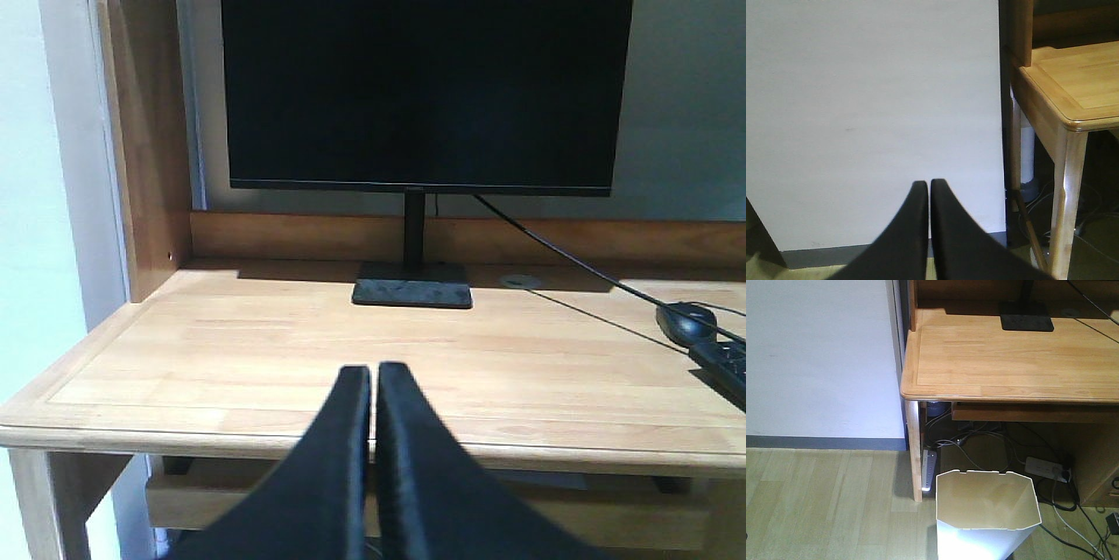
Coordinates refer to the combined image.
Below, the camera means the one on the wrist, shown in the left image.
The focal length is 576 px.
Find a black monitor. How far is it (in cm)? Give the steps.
Position in the image: (425, 95)
Opposite edges: (228, 154), (614, 154)
Size in the image = 614 − 228 = 386 px
Physical size ≈ 52.2 cm
Depth = focal length × physical size / size in the image = 576 × 52.2 / 386 = 77.9 cm
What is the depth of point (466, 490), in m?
0.071
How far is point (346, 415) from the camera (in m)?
0.091
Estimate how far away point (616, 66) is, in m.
0.763
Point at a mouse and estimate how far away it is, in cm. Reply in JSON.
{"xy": [686, 322], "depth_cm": 72.7}
